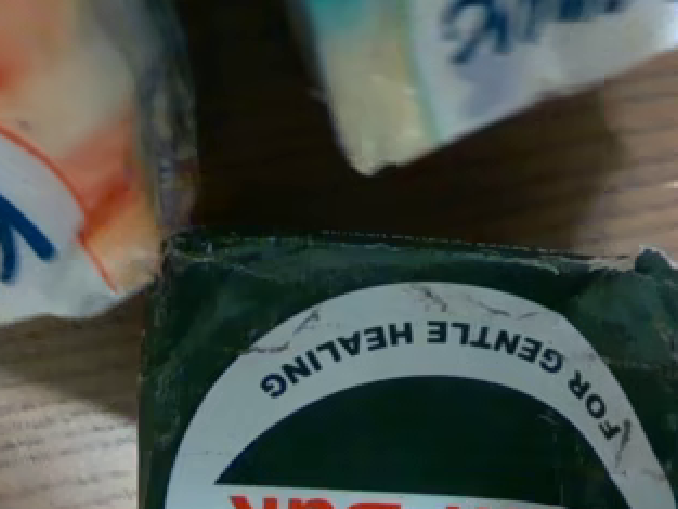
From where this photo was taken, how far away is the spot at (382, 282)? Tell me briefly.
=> About 2.7 inches.
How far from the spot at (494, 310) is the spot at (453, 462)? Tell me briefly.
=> Roughly 0.6 inches.
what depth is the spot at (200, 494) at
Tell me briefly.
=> Somewhere near 2.8 inches.
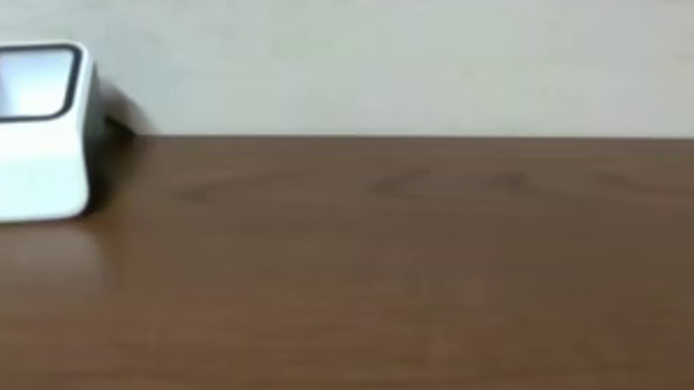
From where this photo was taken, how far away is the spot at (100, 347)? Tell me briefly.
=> About 15.1 inches.
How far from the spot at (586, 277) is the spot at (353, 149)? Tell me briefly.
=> Roughly 9.0 inches.
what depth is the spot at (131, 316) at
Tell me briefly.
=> Somewhere near 16.0 inches.
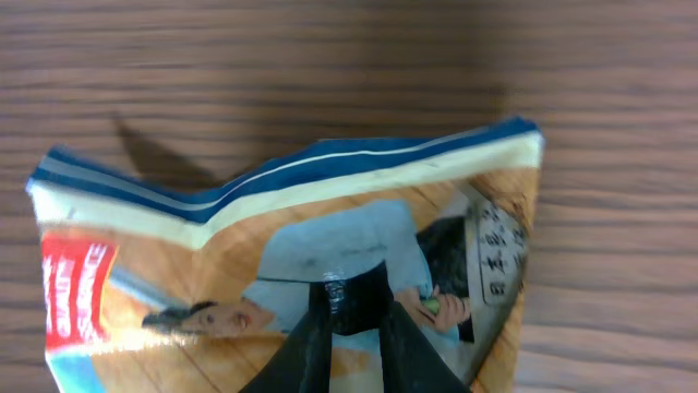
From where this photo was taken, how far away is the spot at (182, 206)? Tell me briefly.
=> About 4.2 inches.
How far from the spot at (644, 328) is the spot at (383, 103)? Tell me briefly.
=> Roughly 4.2 inches.
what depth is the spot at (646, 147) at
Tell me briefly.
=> Somewhere near 4.2 inches.
